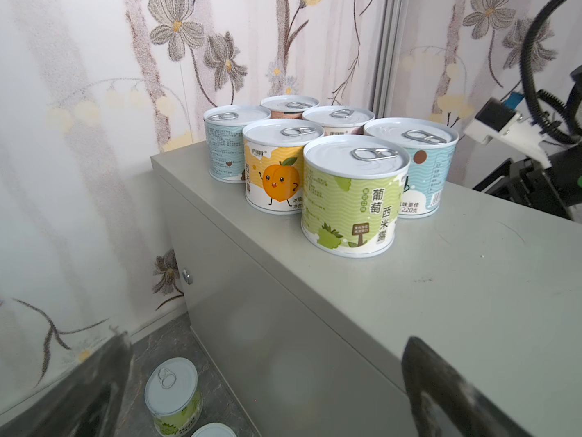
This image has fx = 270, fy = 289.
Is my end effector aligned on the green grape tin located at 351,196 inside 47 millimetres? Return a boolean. False
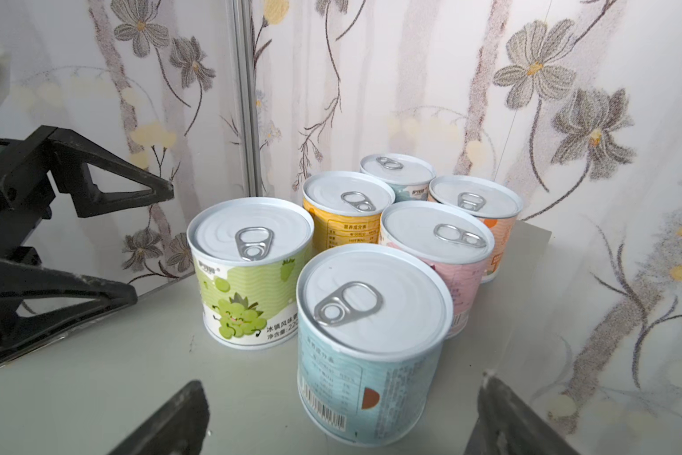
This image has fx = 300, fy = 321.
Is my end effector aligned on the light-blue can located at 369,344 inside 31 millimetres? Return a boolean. True
